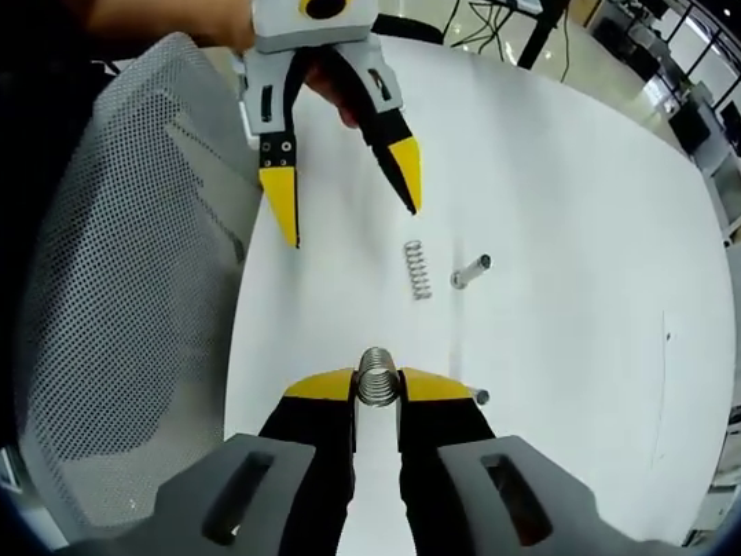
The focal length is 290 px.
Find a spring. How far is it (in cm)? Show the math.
Position in the image: (415, 262)
Endpoints: (411, 241), (424, 299)
Size in pixels = √((424 - 411)² + (299 - 241)²) = 59 px
Actual size ≈ 5.4 cm
Distance from the camera = focal length × actual size / size in pixels = 290 × 5.4 / 59 = 26.5 cm
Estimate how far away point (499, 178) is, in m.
0.31
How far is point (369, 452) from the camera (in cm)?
19.4
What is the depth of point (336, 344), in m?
0.23
